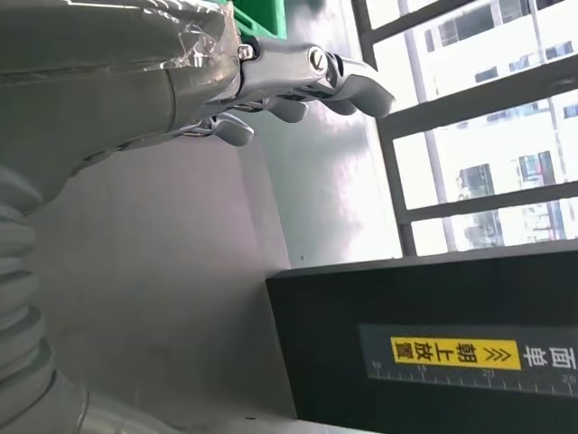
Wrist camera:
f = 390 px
Find the distance between the black upright column seen at x=490, y=344 and the camera. (Unit: mm) Digits only. -> 264
is the point at x=491, y=336 behind the point at x=279, y=348 depth-wise
Answer yes or no. -> no
I need the actual distance from the point at x=491, y=336 to the black upright column seen at x=490, y=344, not the on-screen one. (Unit: mm) Digits only. -> 5
is the camera less than 600 mm away from the point at x=470, y=316
Answer yes or no. -> yes
Can you tell how far the point at x=68, y=282 is from the camera, in mm? Digits only. -> 234
